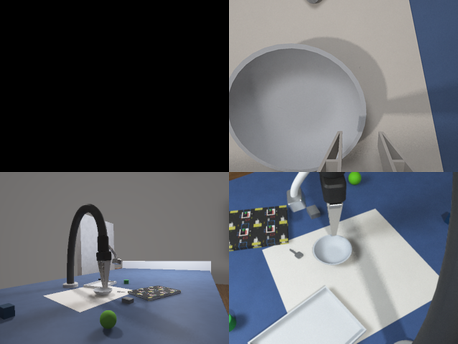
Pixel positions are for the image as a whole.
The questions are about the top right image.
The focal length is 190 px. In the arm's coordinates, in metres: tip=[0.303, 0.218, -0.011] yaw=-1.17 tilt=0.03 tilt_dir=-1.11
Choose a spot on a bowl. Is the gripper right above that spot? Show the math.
Bowl: at (293, 106)
Spot straight below the gripper: (357, 124)
Offset right in the picture: about -0.049 m
Offset up in the picture: about 0.005 m
Picture right, in the arm's axes = (cos(yaw), sin(yaw)) = (cos(-1.17), sin(-1.17)) = (0.390, -0.921)
Picture up, in the arm's axes = (-sin(yaw), cos(yaw)) = (0.921, 0.390)
Move = offset right * picture right + offset up * picture up = -0.049 * (0.390, -0.921) + 0.005 * (0.921, 0.390) = (-0.015, 0.047) m
Target = tip + move = (0.303, 0.218) + (-0.015, 0.047) = (0.288, 0.265) m
Length of the move = sqrt((-0.015)^2 + 0.047^2) = 0.049 m
Lined up (within 0.02 m)? 0.049 >= 0.02, so no
